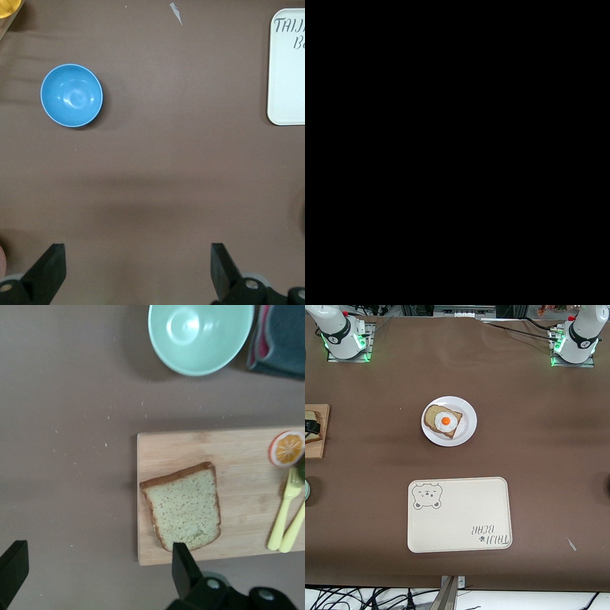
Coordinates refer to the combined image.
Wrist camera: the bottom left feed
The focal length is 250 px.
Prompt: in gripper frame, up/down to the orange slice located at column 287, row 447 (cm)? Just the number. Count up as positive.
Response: 5.3

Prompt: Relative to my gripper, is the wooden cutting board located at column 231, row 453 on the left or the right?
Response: right

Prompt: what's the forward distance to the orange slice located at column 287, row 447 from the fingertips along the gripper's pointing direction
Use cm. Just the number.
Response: 21.5

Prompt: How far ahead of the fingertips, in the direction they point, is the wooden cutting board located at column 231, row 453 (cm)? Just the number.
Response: 21.6

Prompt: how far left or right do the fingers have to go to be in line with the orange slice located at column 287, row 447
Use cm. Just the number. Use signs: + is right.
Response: 27.1

